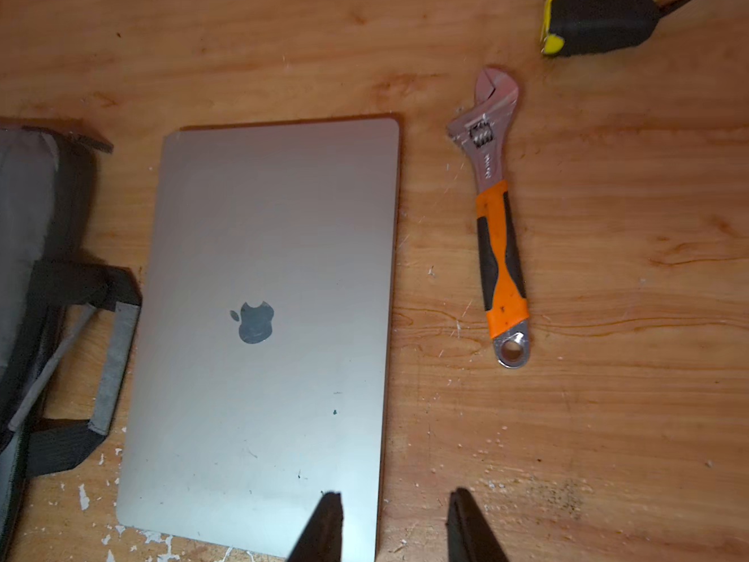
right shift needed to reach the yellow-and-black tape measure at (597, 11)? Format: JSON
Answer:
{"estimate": true}
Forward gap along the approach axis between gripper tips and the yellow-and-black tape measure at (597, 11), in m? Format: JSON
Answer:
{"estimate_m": 0.238}
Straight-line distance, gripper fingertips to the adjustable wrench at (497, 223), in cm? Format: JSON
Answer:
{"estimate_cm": 20.4}
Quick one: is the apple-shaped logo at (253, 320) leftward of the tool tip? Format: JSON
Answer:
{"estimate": true}
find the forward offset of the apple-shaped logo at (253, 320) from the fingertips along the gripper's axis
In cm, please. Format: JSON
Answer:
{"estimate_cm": 20.3}
